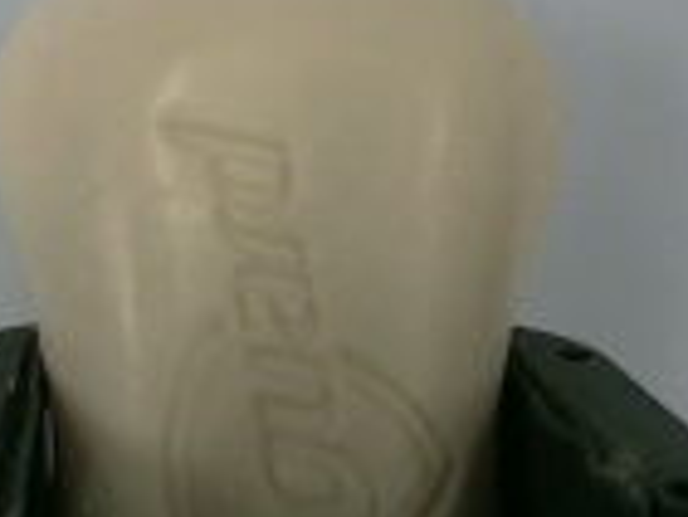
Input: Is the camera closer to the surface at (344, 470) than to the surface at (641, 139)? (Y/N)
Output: Y
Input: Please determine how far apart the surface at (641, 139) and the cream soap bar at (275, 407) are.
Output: 2.8 in
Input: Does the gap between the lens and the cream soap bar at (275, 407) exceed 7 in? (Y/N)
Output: N
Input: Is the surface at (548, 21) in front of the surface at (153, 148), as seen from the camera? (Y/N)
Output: N
